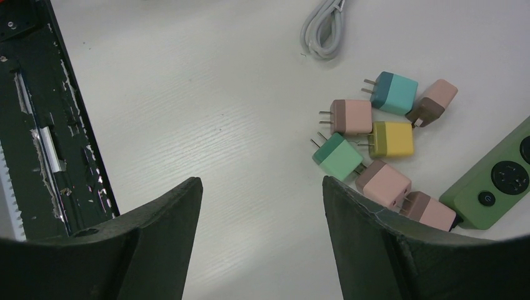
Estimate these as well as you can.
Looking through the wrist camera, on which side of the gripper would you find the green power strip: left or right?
Right
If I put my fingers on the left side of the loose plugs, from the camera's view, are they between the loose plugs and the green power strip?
No
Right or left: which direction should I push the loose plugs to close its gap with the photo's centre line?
Left
